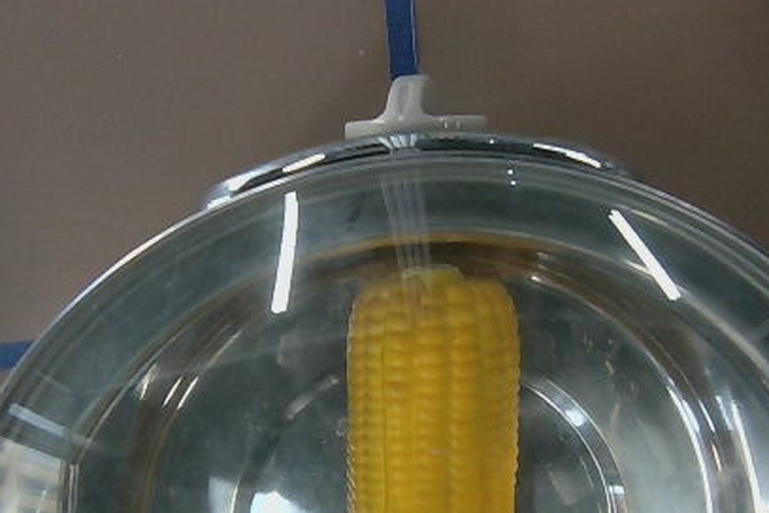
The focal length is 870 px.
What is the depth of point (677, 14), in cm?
31.4
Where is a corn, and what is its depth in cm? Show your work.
Location: (432, 336)
Opposite edges: (349, 434), (517, 434)
Size in pixels = 517 - 349 = 168 px
Physical size ≈ 4.8 cm
Distance from the camera = focal length × physical size / size in pixels = 870 × 4.8 / 168 = 24.9 cm
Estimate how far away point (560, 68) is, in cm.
31.6
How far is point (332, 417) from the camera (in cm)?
29.3
